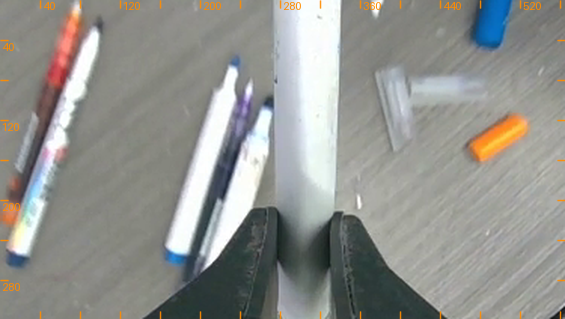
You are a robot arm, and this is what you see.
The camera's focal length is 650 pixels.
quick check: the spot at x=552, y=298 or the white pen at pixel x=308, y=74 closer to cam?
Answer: The white pen at pixel x=308, y=74
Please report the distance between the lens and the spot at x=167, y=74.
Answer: Approx. 34.6cm
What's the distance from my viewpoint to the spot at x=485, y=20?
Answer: Approx. 33.7cm
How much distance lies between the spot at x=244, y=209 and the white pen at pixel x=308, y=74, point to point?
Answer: Approx. 22.1cm
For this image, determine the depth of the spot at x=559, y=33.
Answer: Approx. 34.8cm
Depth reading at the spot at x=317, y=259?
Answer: Approx. 13.8cm
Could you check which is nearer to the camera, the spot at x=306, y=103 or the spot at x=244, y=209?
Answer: The spot at x=306, y=103
